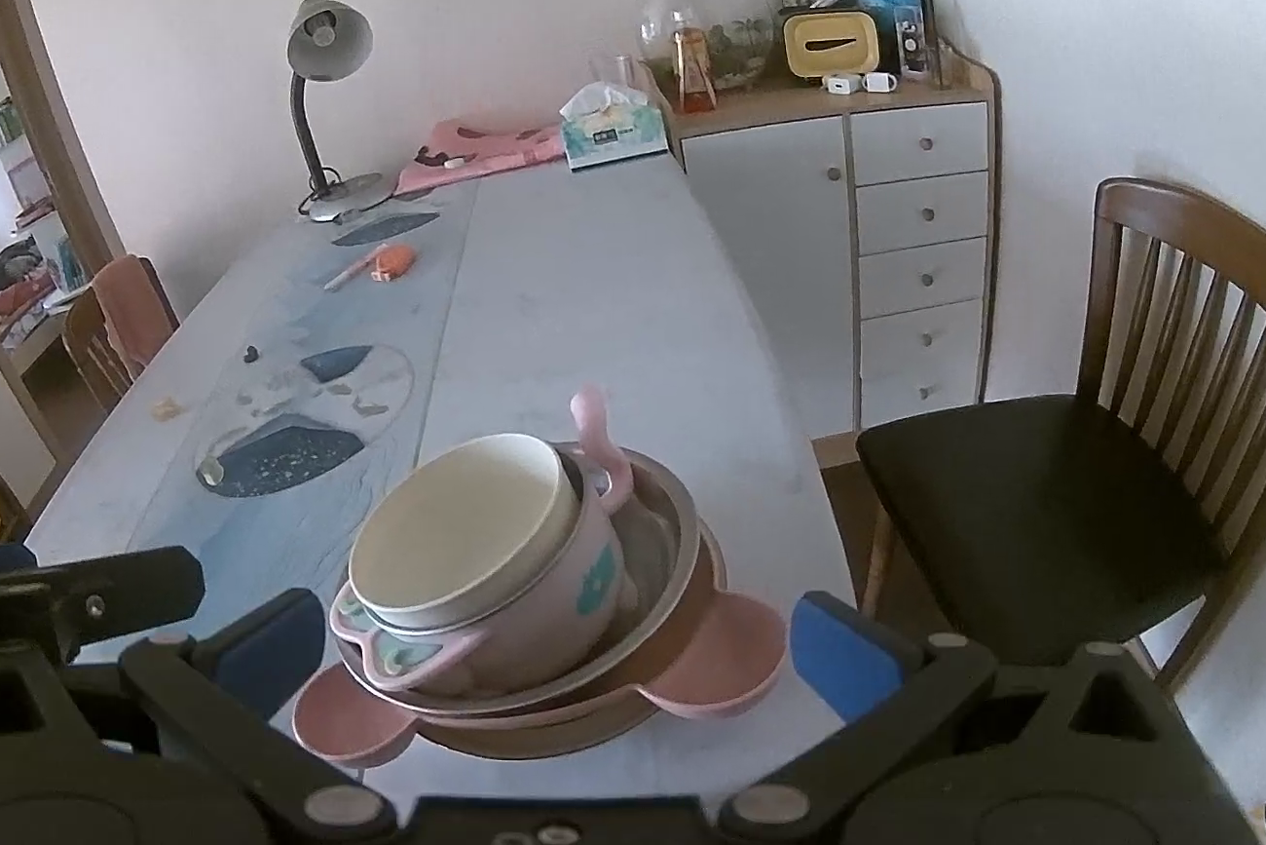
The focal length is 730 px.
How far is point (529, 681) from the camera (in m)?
0.291
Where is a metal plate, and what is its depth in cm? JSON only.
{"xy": [662, 543], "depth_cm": 34.6}
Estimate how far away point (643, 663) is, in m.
0.300
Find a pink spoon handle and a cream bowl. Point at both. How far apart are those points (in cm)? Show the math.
Pink spoon handle: pixel (599, 427), depth ≈ 36.5 cm
Cream bowl: pixel (465, 532), depth ≈ 31.8 cm
Gap in the image plane ≈ 7.7 cm
Depth gap = 36.5 - 31.8 = 4.7 cm
Total distance = √(gap in the image plane² + depth gap²) = √(7.7² + 4.7²) = 9.0 cm
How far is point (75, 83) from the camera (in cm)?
125.4
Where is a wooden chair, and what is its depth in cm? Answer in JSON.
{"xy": [1092, 466], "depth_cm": 76.7}
